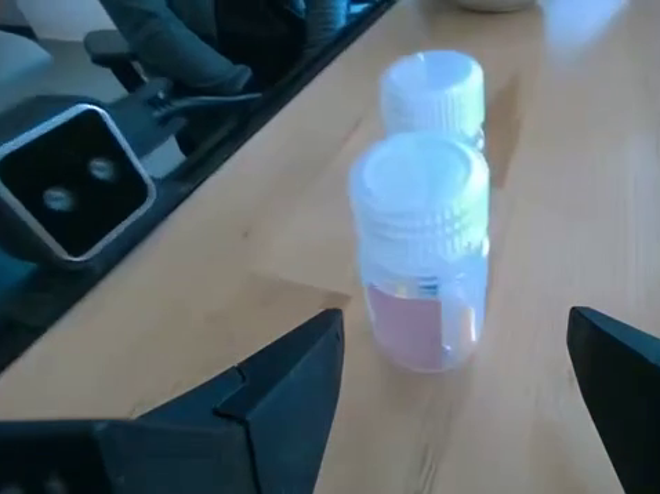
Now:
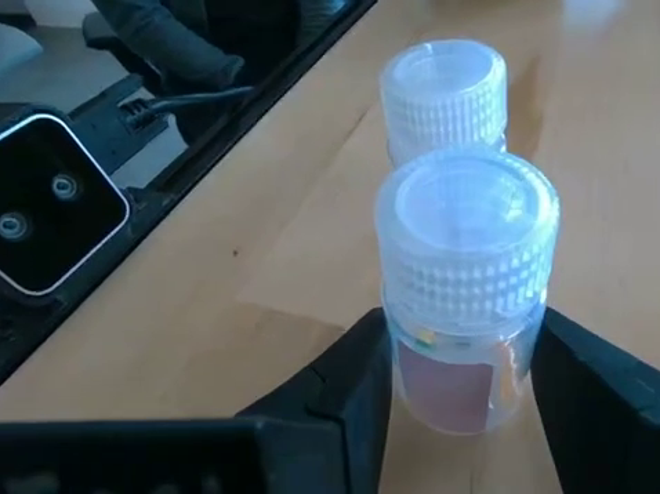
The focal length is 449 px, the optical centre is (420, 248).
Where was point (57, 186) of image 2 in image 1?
[94, 168]
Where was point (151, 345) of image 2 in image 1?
[172, 307]
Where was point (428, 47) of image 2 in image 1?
[420, 56]
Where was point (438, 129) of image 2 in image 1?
[425, 120]
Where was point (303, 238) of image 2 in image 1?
[306, 221]
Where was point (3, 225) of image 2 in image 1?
[50, 197]
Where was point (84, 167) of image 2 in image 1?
[119, 153]
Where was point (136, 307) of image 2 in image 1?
[157, 276]
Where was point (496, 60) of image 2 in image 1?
[475, 67]
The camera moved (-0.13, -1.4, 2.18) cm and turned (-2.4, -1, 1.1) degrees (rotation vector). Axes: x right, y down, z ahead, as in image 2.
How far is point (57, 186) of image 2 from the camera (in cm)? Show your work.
Same point in image 1: (94, 168)
Lens distortion: small
With the camera's turn undone = (94, 168) rotated by (2.4, 1, -1.1) degrees = (102, 156)
Disparity in x = 102 - 57 = 45 px
Pixels from centre = 102 - 420 = -318 px
Depth = (focal length * move right - pixels from centre * move ahead) / disparity = (449 * (-0.13) - (-318) * 2.18) / 45 = (-58.37 - (-693.24)) / 45 = 634.87 / 45 = 14.1 cm
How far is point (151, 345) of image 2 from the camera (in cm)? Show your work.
Same point in image 1: (172, 307)
Lens distortion: small
With the camera's turn undone = (172, 307) rotated by (2.4, 1, -1.1) degrees = (184, 292)
Disparity in y = 292 - 345 = -53 px
Pixels from centre = 292 - 248 = 44 px
Depth = (focal length * move down - pixels from centre * move ahead) / disparity = (449 * (-1.4) - 44 * 2.18) / (-53) = (-628.6 - 95.92) / (-53) = -724.52 / (-53) = 13.7 cm
